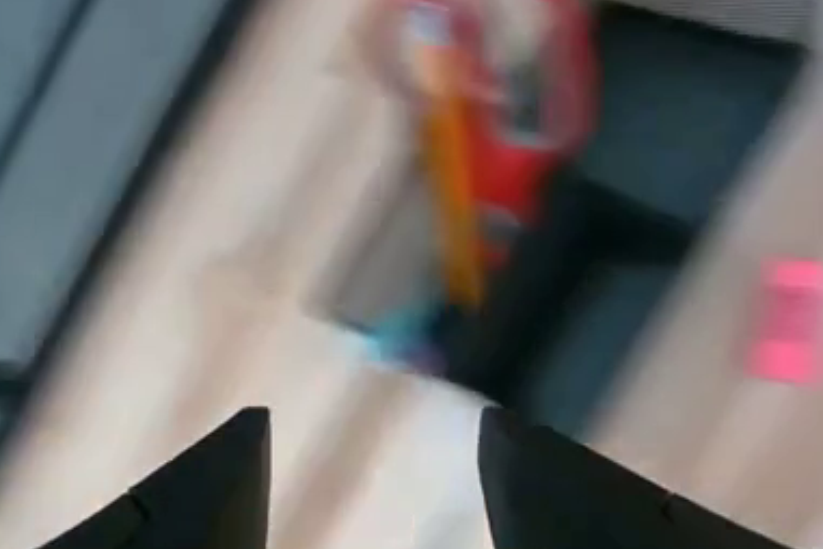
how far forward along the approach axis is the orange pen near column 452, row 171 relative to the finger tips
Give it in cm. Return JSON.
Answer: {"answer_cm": 17}
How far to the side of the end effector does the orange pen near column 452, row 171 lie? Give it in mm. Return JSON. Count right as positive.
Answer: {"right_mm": 41}
